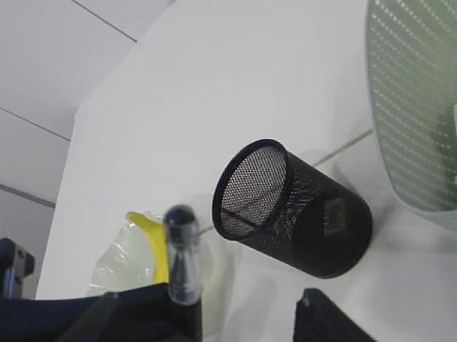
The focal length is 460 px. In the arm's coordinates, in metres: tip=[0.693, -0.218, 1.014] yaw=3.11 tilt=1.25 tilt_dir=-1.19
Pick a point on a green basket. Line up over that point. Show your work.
Green basket: at (430, 46)
Spot straight below the gripper: right of the image
Offset right in the image ≈ 0.034 m (measured in the arm's xy plane; from this camera angle, the point appears left of the landing spot)
Offset up in the image ≈ 0.256 m
Image right, in the arm's axes = (cos(yaw), sin(yaw)) = (cos(3.11), sin(3.11)) = (-1.000, 0.032)
Image up, in the arm's axes = (-sin(yaw), cos(yaw)) = (-0.032, -1.000)
Move = offset right · image right + offset up · image up = 0.034 · (-1.000, 0.032) + 0.256 · (-0.032, -1.000) = (-0.042, -0.255) m
Target = tip + move = (0.693, -0.218) + (-0.042, -0.255) = (0.651, -0.473) m
Distance to move = √((-0.042)² + (-0.255)²) = 0.258 m
Lined up before the move (within 0.02 m)? 0.258 ≥ 0.02, so no
